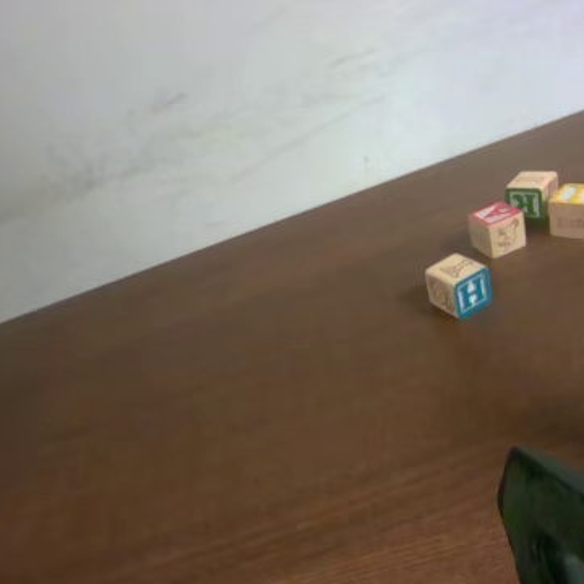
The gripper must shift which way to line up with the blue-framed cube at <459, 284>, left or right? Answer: Right!
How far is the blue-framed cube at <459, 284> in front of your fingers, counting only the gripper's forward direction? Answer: It's 25.4 centimetres.
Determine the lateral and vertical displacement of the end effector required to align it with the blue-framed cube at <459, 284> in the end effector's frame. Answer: Go 14.5 centimetres to the right and 8.0 centimetres down.
